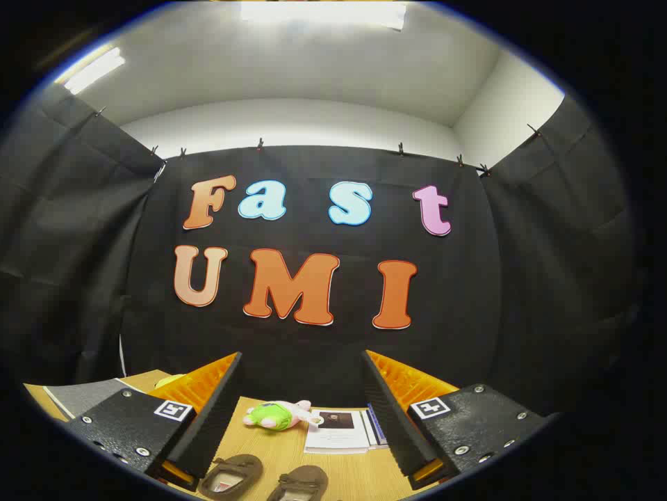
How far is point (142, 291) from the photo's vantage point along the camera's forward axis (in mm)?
837

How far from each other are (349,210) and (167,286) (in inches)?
38.02

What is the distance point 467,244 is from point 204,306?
1.264 meters

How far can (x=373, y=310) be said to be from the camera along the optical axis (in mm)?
868

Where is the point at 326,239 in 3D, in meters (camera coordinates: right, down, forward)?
(-0.027, -0.056, 0.974)

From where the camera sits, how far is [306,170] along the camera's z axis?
112.1 cm

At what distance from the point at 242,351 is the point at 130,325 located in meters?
0.679

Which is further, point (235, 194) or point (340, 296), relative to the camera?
point (235, 194)

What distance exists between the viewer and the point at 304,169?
3.687ft

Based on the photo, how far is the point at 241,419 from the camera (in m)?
0.466

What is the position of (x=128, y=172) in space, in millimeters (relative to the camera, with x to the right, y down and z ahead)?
(-1218, -577, 884)

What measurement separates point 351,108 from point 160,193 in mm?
1783

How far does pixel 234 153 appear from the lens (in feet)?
3.892

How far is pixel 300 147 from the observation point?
47.09 inches

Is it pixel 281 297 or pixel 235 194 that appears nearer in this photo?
pixel 281 297

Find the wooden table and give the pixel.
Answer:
[298, 444]

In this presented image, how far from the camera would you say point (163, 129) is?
150.4 centimetres

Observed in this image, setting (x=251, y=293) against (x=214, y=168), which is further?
(x=214, y=168)
